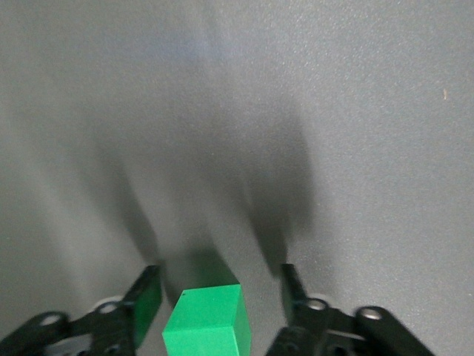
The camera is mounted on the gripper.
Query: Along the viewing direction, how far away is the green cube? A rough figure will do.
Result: It's 13 cm away.
